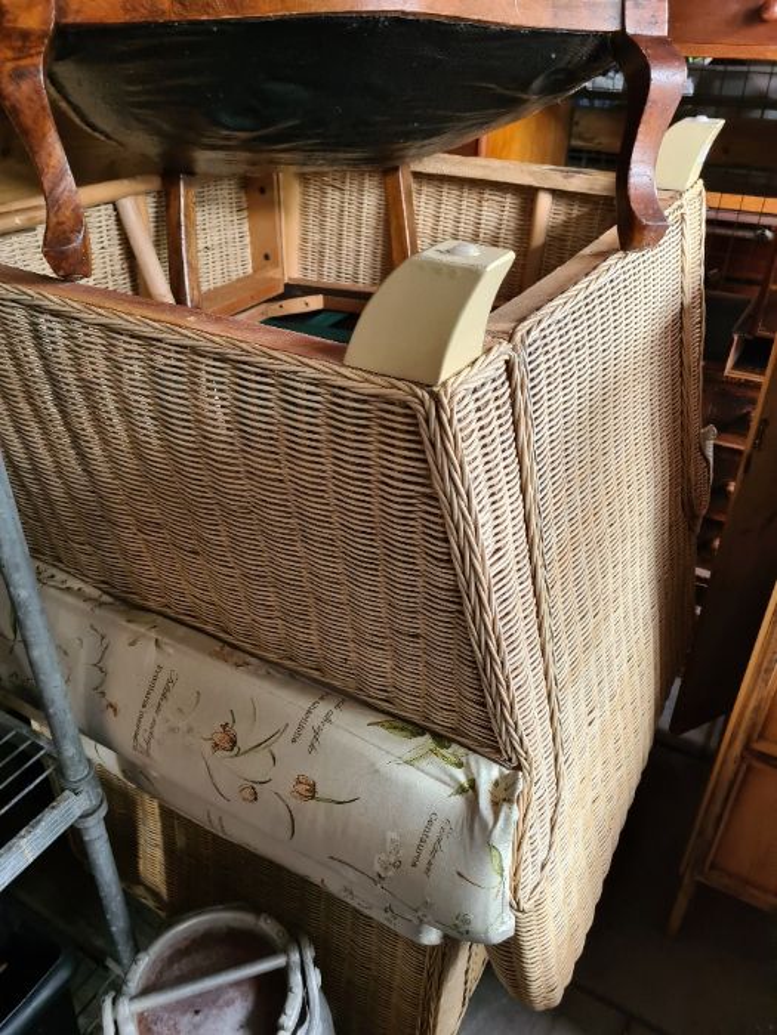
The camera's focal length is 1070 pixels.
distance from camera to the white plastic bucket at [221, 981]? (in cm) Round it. About 133 centimetres.
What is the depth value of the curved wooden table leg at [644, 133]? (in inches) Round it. About 47 inches.
